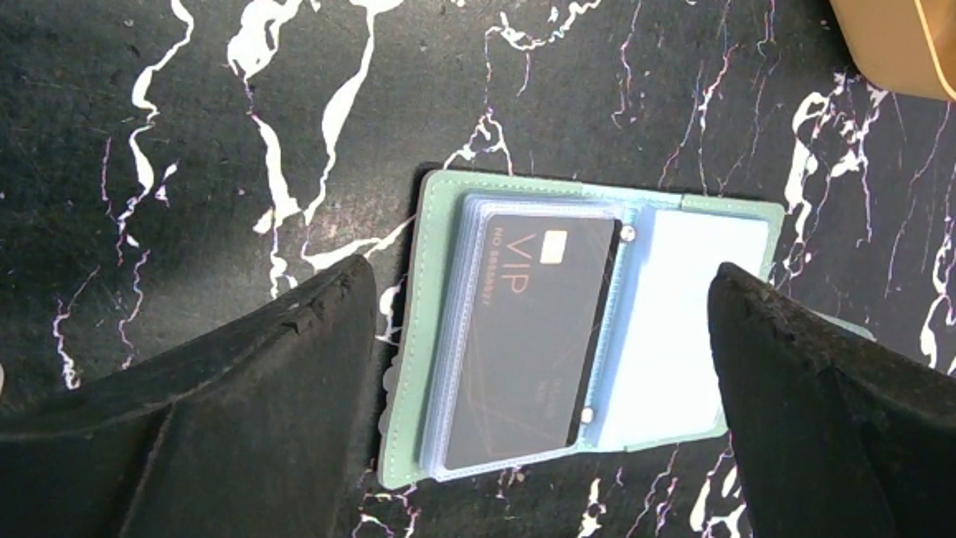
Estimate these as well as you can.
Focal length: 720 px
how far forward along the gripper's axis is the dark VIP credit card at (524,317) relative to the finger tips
Something like 0.03 m.
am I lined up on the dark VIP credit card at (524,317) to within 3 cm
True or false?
false
